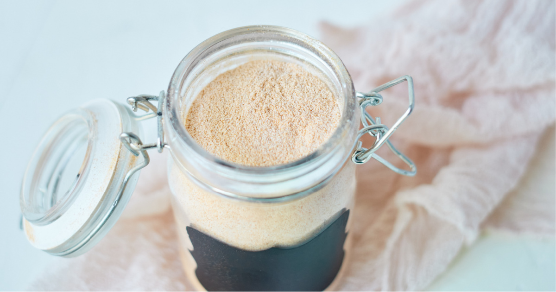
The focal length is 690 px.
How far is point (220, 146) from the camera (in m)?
0.266
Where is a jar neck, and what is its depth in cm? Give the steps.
Pixel: (259, 176)
Edges: (170, 83), (350, 148)
Size in pixels = √((350 − 170)² + (148 − 83)²) = 191 px
Physical size ≈ 7.4 cm
Distance from the camera = focal length × physical size / size in pixels = 690 × 7.4 / 191 = 26.7 cm
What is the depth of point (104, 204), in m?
0.286
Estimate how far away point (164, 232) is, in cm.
37.6
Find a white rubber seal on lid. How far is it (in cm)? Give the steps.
Pixel: (78, 178)
Edges: (47, 252), (111, 102)
Size in pixels = √((111 − 47)² + (252 − 102)²) = 163 px
Physical size ≈ 7.0 cm
Distance from the camera = focal length × physical size / size in pixels = 690 × 7.0 / 163 = 29.6 cm
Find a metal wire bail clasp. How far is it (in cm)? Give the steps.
Pixel: (381, 128)
Edges: (379, 161), (386, 83)
Size in pixels = √((386 − 379)² + (161 − 83)²) = 78 px
Physical size ≈ 3.3 cm
Distance from the camera = focal length × physical size / size in pixels = 690 × 3.3 / 78 = 29.2 cm
